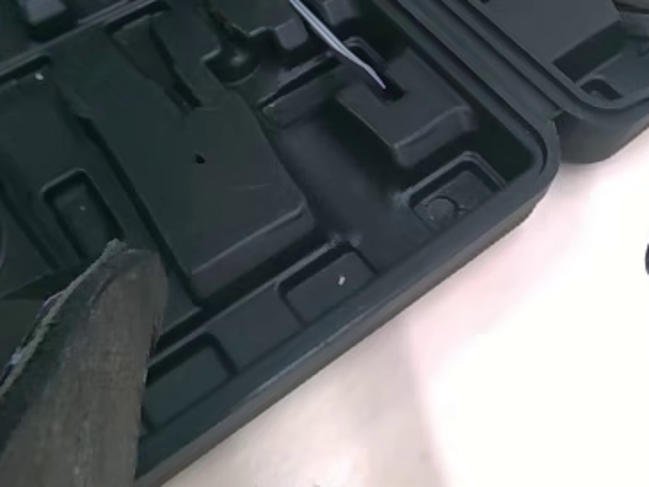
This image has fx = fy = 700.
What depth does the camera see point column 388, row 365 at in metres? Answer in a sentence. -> I'd estimate 0.19 metres.
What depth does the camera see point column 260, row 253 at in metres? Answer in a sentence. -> I'd estimate 0.19 metres.
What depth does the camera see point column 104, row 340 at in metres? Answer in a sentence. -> I'd estimate 0.08 metres.
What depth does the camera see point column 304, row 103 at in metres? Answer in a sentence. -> I'd estimate 0.22 metres.
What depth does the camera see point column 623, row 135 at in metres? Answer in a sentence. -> I'd estimate 0.20 metres.
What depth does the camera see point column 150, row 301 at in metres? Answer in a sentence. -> I'd estimate 0.10 metres.
